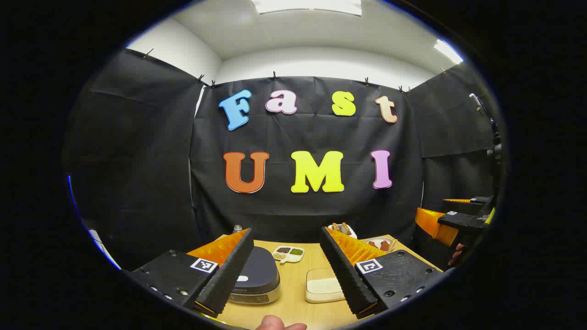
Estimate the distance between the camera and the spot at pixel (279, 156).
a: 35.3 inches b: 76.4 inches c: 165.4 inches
a

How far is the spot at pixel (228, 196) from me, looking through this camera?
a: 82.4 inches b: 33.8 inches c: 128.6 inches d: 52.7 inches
b

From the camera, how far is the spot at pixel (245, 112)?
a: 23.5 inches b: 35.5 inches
b

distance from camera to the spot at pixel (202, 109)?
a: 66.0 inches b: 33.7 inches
b

